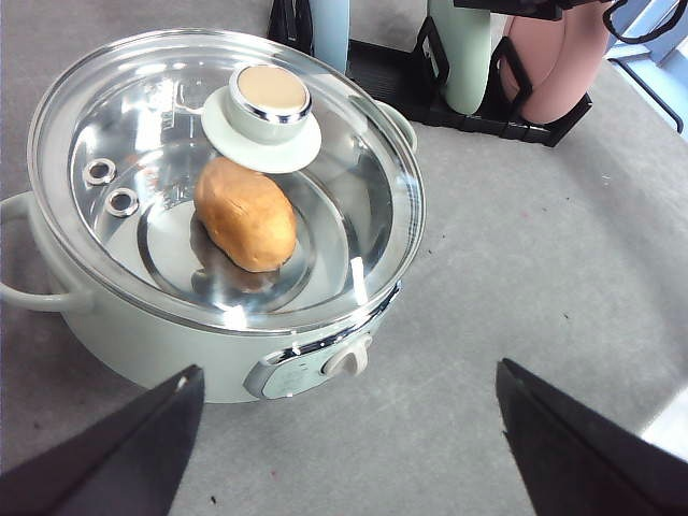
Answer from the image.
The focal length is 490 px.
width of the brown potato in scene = 85 millimetres
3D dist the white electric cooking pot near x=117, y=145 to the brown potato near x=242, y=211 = 98 millimetres
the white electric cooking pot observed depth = 340 millimetres
